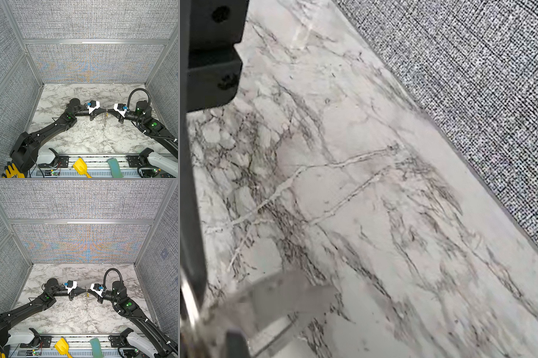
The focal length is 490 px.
Depth estimate for pixel (381, 256), please. No need to be exact. Answer: 56 cm
what is distance of pixel (459, 274) to the camera
No need to be exact. Answer: 59 cm
Tell me the distance between the camera and pixel (475, 200). No need to be exact. Answer: 69 cm
